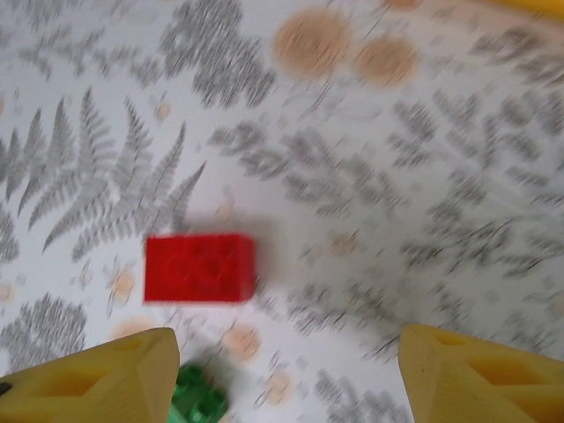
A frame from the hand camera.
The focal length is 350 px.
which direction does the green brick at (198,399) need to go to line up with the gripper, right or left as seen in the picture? right
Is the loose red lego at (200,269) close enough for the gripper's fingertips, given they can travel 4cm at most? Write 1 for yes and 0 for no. 0
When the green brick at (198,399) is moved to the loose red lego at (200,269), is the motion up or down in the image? up
